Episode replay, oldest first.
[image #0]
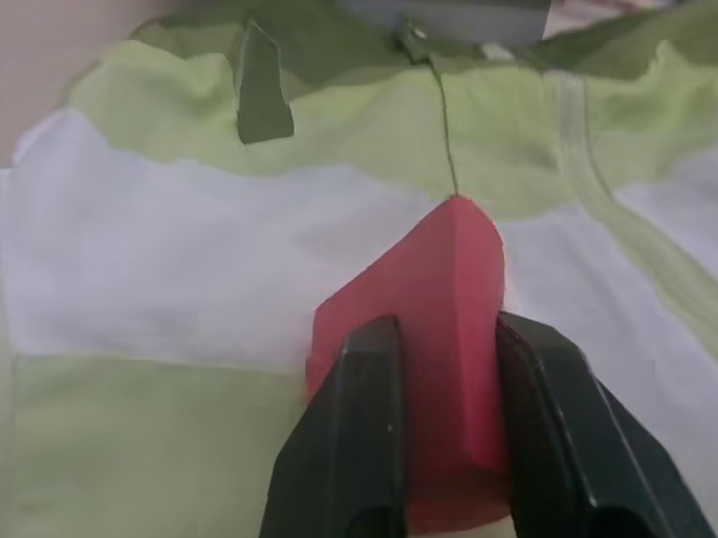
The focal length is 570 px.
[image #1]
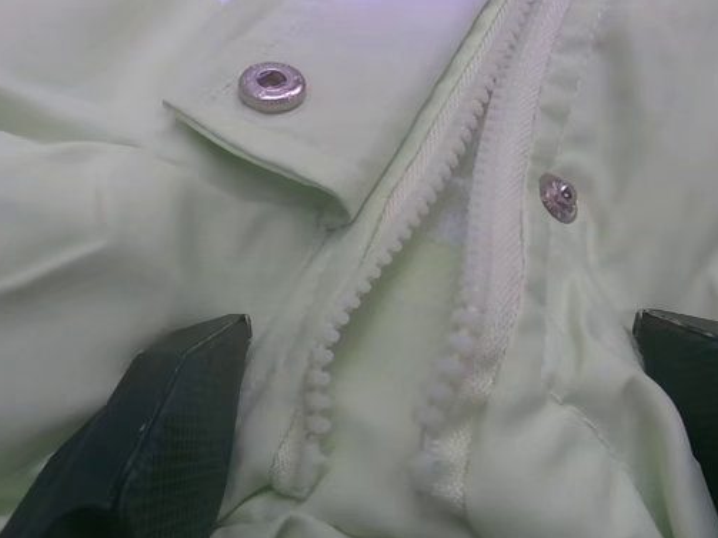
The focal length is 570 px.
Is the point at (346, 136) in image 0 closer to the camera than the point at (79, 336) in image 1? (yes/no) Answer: no
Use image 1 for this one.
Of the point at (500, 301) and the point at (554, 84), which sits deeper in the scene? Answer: the point at (554, 84)
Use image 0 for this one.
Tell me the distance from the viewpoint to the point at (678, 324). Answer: 14.4 centimetres
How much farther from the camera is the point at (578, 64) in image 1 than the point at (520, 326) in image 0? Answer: 2.9 centimetres
